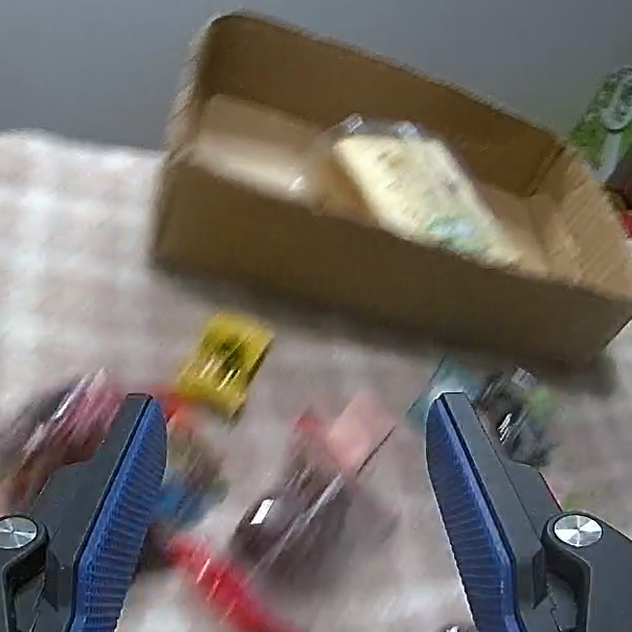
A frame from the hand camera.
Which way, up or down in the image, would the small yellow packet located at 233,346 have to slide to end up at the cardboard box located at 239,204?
up
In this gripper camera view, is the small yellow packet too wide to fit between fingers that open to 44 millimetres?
no
